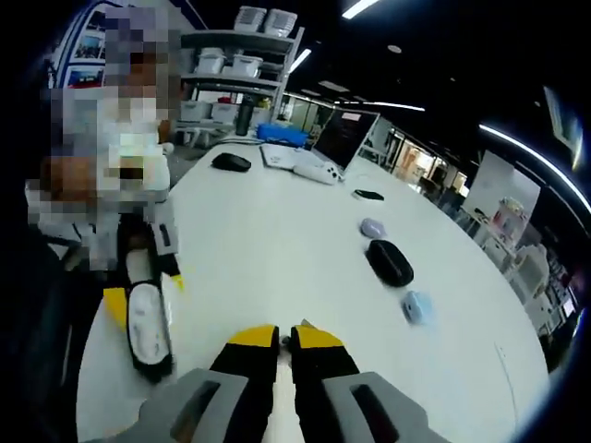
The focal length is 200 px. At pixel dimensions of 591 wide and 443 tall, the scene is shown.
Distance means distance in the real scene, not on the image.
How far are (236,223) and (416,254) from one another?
349mm

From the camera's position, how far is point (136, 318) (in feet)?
0.289

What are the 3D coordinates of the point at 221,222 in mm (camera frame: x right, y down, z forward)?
(-96, -15, 266)

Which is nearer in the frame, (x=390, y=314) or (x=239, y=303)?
(x=239, y=303)

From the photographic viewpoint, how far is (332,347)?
7.9 centimetres

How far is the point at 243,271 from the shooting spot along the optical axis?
205mm

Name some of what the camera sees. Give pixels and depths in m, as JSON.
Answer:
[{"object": "black oval pouch", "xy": [388, 262], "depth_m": 0.245}]

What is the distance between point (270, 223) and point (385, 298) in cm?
19.6

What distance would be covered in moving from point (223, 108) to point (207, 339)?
2.209m

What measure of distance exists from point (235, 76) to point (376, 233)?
2026mm

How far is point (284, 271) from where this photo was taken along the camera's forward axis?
0.723 ft

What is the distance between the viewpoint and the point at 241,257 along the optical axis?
22.2cm

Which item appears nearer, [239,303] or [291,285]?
[239,303]

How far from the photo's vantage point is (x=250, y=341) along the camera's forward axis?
0.272 ft

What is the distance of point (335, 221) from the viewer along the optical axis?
35.8 cm

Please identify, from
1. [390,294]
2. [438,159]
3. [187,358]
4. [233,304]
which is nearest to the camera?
[187,358]

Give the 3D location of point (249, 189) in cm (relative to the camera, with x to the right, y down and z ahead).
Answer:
(-7.8, -8.8, 38.1)

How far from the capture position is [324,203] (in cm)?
41.1
